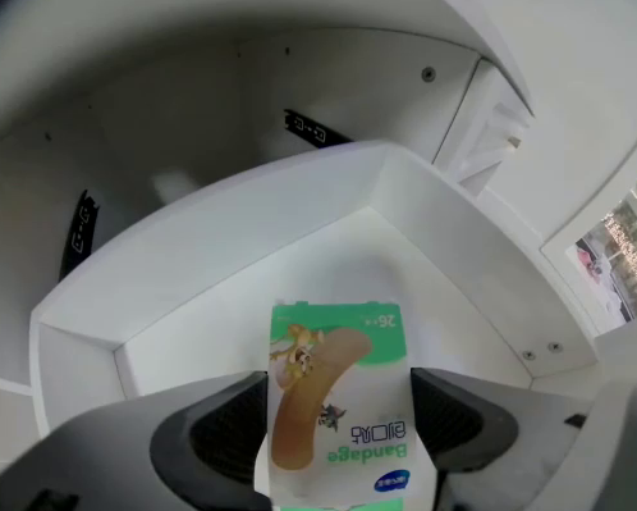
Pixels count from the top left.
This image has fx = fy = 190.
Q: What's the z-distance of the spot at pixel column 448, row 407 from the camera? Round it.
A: 6 cm
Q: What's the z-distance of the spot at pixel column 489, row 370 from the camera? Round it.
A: 12 cm
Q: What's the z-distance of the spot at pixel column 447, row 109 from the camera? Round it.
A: 15 cm
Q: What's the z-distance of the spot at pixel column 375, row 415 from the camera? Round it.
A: 8 cm
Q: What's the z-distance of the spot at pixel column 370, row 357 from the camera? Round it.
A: 10 cm
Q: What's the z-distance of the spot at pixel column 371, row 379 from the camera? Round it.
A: 9 cm
